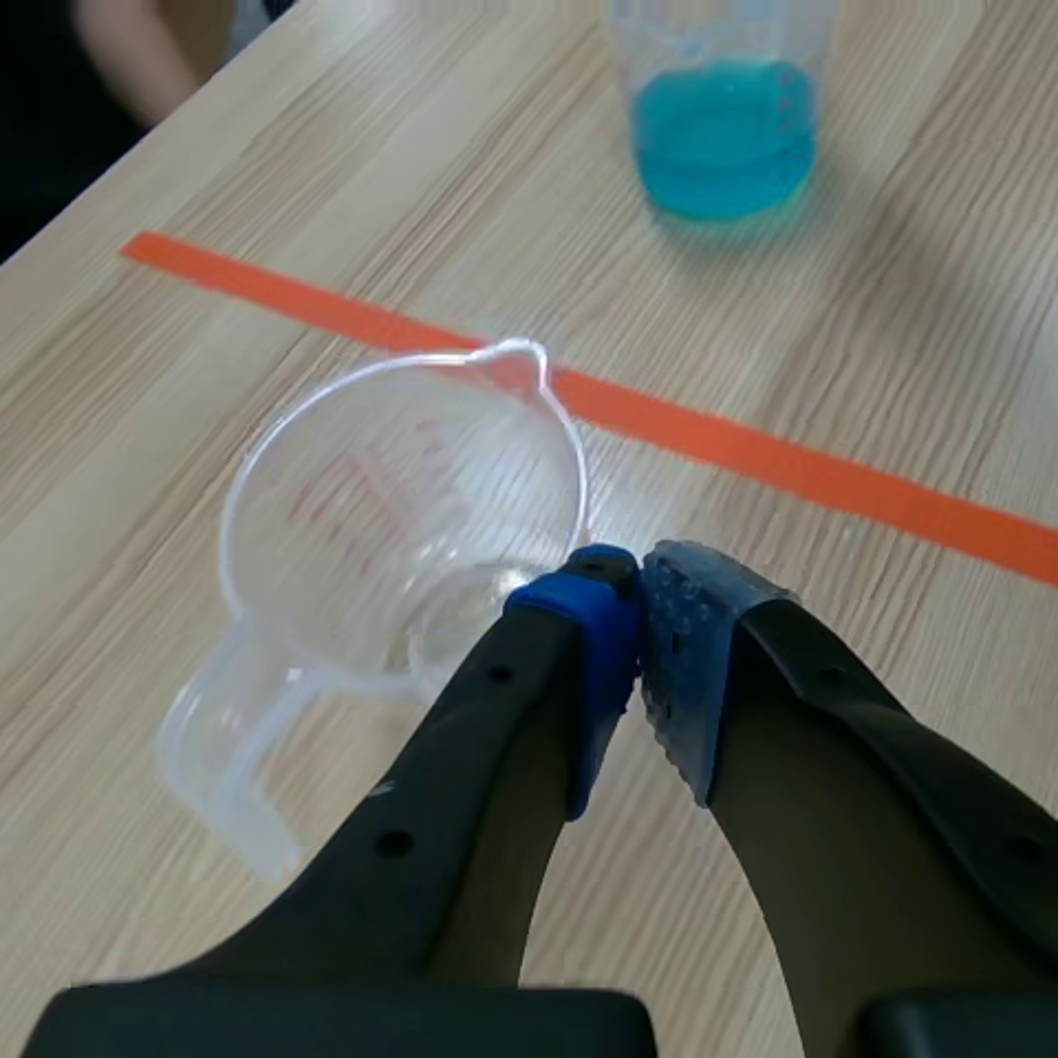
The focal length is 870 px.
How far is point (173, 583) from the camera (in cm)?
32.1
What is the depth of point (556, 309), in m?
0.359
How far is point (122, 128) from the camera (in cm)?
66.6
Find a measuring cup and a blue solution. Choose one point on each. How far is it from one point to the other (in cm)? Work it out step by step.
Measuring cup: at (724, 76), depth ≈ 31.2 cm
Blue solution: at (724, 131), depth ≈ 32.7 cm
Gap in the image plane ≈ 1.3 cm
Depth gap = 32.7 − 31.2 = 1.5 cm
Distance = √(gap in the image plane² + depth gap²) = √(1.3² + 1.5²) = 2.0 cm
